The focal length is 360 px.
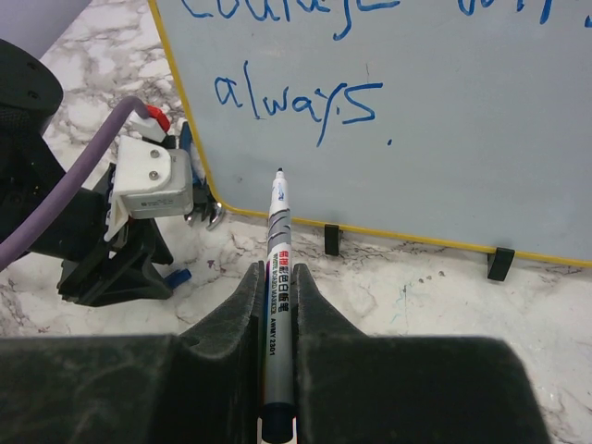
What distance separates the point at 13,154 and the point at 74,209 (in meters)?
0.054

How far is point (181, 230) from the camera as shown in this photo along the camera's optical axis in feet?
1.318

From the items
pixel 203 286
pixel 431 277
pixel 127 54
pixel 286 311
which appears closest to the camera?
pixel 286 311

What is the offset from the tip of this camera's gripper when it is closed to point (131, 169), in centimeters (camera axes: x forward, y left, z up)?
(7.7, 9.9, 5.4)

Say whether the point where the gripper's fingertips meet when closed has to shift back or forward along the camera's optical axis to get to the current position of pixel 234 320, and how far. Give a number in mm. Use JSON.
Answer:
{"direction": "back", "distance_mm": 60}

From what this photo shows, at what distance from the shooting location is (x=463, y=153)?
0.815 feet

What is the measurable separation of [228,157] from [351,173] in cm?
11.4

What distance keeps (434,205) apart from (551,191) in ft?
0.255

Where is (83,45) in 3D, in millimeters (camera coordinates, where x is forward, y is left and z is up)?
(623, 374, 311)

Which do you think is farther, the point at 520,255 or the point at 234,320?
the point at 520,255

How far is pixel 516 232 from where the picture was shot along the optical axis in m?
0.276

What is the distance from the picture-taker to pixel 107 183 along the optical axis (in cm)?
27.5

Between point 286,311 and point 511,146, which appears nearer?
point 286,311

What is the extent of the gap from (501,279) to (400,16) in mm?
216

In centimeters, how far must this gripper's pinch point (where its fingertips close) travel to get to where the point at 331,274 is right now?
19.7

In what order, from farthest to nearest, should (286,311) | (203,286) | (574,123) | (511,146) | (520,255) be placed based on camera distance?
1. (203,286)
2. (520,255)
3. (511,146)
4. (574,123)
5. (286,311)

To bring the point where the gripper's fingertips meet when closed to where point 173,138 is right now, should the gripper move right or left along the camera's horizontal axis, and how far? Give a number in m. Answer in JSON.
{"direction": "left", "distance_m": 0.080}

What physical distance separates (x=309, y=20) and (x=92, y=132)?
1.365 ft

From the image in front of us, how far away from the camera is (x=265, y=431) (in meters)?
0.085

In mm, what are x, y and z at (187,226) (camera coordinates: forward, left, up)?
(403, 124, -2)

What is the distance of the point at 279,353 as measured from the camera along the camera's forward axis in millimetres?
98

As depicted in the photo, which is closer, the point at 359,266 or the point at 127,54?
the point at 359,266

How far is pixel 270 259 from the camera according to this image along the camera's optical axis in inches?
5.67

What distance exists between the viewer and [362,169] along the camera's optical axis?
0.287 meters

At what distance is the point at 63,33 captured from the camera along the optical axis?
0.659 m

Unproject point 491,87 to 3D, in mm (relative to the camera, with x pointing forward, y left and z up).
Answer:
(215, -116, 82)

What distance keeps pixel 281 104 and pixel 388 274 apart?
17.4 centimetres
